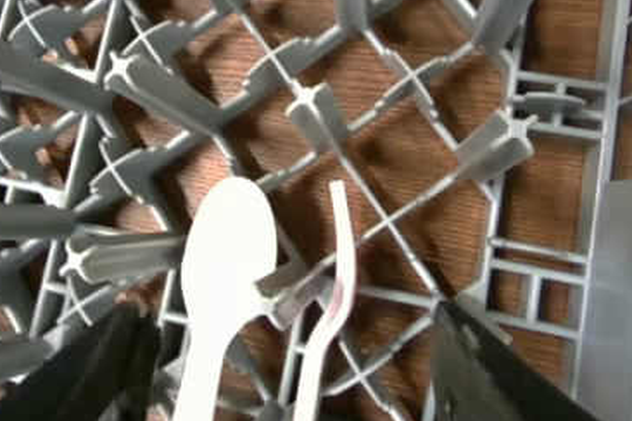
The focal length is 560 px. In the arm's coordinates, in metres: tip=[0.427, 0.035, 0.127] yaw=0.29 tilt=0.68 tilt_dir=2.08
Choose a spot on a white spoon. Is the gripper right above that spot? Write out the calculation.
White spoon: pixel (228, 261)
Going straight down, the gripper lands at: (338, 289)
Error right in the picture ≈ -0.038 m
Error up in the picture ≈ 0.008 m
Picture right, in the arm's axes = (cos(yaw), sin(yaw)) = (cos(0.29), sin(0.29)) = (0.958, 0.286)
Picture up, in the arm's axes = (-sin(yaw), cos(yaw)) = (-0.286, 0.958)
Move = error right * picture right + error up * picture up = -0.038 * (0.958, 0.286) + 0.008 * (-0.286, 0.958) = (-0.039, -0.003) m
Target = tip + move = (0.427, 0.035) + (-0.039, -0.003) = (0.388, 0.032) m
Length of the move = sqrt((-0.039)^2 + (-0.003)^2) = 0.039 m
Lined up (within 0.02 m)? 0.039 >= 0.02, so no
